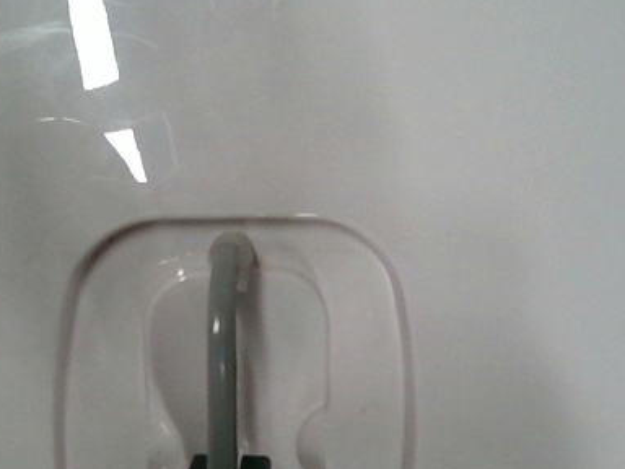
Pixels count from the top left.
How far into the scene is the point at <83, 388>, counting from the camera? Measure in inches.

6.5 in.

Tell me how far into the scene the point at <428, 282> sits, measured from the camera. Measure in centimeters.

16.8 cm.

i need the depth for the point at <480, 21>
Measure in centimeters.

16.4 cm.

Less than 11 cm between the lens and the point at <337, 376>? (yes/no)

No.

